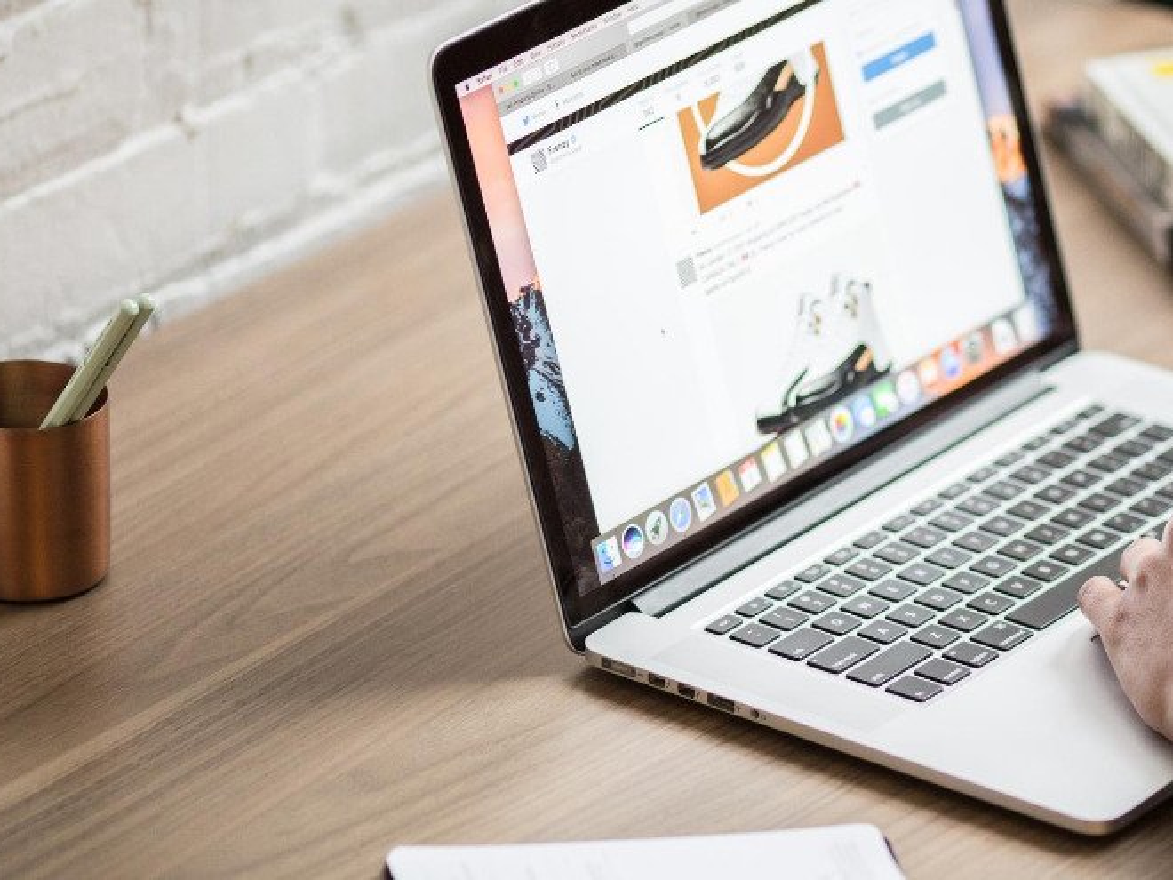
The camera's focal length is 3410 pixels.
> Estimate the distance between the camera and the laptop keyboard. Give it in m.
Approx. 1.32 metres
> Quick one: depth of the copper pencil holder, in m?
Approx. 1.28 metres
